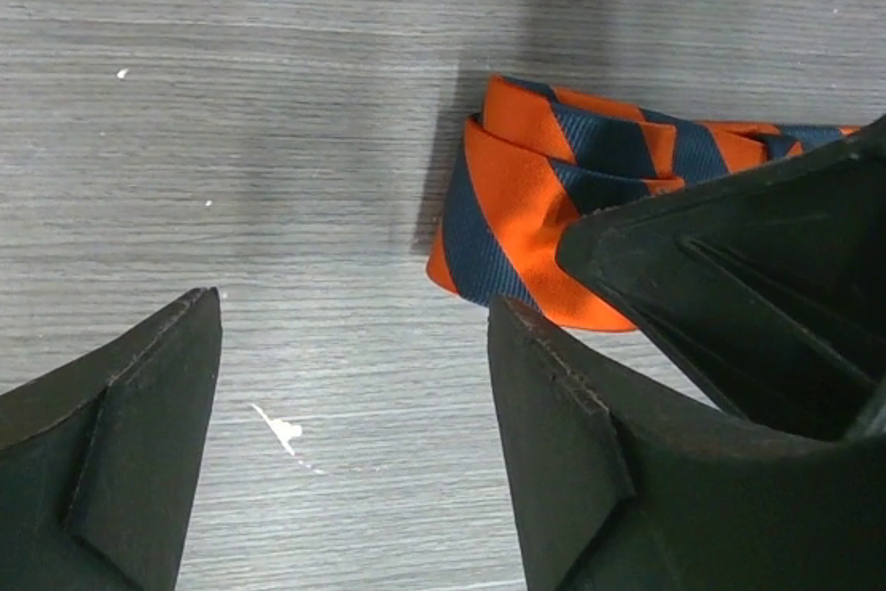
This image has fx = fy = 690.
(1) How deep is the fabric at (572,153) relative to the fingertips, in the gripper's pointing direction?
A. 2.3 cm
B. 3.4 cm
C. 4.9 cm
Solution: C. 4.9 cm
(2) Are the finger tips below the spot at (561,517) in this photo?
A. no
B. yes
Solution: A. no
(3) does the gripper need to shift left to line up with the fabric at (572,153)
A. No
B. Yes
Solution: A. No
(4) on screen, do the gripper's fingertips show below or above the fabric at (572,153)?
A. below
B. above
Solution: A. below
